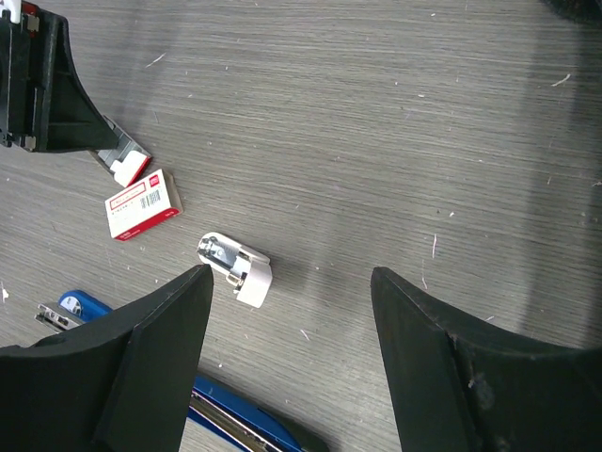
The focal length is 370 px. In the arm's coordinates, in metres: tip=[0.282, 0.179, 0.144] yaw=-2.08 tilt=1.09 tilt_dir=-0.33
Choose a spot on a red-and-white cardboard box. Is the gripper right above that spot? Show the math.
Red-and-white cardboard box: at (149, 201)
Where the gripper would land: (351, 285)
Offset right in the picture ≈ -0.171 m
Offset up in the picture ≈ 0.073 m
Picture right, in the arm's axes = (cos(yaw), sin(yaw)) = (cos(-2.08), sin(-2.08)) = (-0.487, -0.873)
Picture up, in the arm's axes = (-sin(yaw), cos(yaw)) = (0.873, -0.487)
Move = offset right × picture right + offset up × picture up = -0.171 × (-0.487, -0.873) + 0.073 × (0.873, -0.487) = (0.147, 0.114) m
Goal = tip + move = (0.282, 0.179) + (0.147, 0.114) = (0.429, 0.293) m
Length of the move = √(0.147² + 0.114²) = 0.186 m
Lined up (within 0.02 m)? 0.186 ≥ 0.02, so no
